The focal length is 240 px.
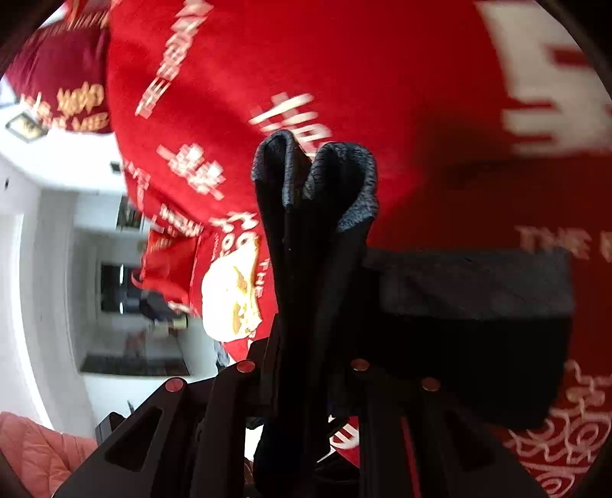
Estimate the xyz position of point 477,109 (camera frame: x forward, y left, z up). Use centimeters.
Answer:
(15.0, -17.8, 15.1)

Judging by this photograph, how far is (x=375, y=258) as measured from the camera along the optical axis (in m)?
0.212

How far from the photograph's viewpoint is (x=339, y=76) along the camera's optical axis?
7.89 inches

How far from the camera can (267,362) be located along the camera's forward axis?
0.081 m

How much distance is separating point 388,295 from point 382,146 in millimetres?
199

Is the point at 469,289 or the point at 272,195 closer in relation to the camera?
the point at 272,195

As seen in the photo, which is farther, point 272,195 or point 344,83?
point 344,83

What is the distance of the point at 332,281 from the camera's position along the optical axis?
8.9 centimetres

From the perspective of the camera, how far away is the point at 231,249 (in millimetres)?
803

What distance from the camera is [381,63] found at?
0.534 feet

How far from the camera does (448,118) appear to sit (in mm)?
182

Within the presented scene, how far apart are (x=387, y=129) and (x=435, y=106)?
0.074 meters

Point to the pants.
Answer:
(318,215)

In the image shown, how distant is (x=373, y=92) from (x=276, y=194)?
0.696 ft

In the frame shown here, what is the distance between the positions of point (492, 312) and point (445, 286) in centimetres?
5.4

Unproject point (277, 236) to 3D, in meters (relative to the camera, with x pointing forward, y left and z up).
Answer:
(0.089, 0.009, 0.009)

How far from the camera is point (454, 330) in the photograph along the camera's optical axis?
0.569ft

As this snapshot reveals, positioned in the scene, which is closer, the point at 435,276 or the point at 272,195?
the point at 272,195
